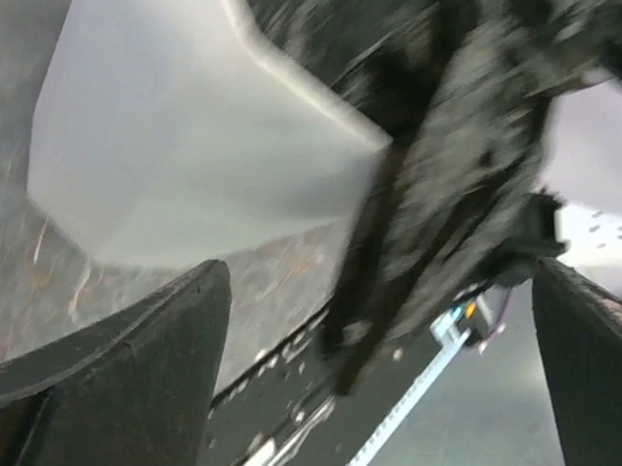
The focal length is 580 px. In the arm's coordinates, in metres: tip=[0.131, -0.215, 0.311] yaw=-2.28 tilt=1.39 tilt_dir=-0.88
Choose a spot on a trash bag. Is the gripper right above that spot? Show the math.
Trash bag: pixel (429, 19)
Where the gripper would land: (50, 391)
Error right in the image: about 0.022 m
Error up in the image: about 0.096 m
Image right, in the arm's axes = (cos(yaw), sin(yaw)) = (cos(-2.28), sin(-2.28)) = (-0.651, -0.759)
Image up, in the arm's axes = (-sin(yaw), cos(yaw)) = (0.759, -0.651)
Move = error right * image right + error up * image up = 0.022 * (-0.651, -0.759) + 0.096 * (0.759, -0.651) = (0.059, -0.079) m
Goal = tip + move = (0.131, -0.215) + (0.059, -0.079) = (0.190, -0.294) m
Distance to move = sqrt(0.059^2 + (-0.079)^2) = 0.099 m
Lined up (within 0.02 m)? 0.099 >= 0.02, so no
